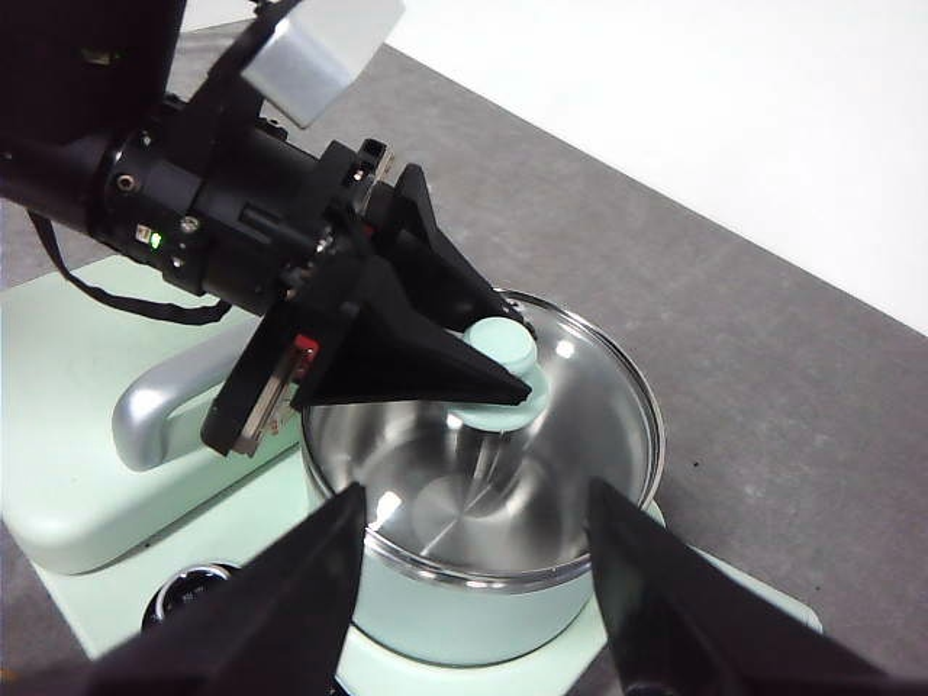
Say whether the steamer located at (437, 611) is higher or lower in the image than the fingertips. lower
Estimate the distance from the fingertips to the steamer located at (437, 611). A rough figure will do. 15cm
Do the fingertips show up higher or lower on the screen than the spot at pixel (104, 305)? lower
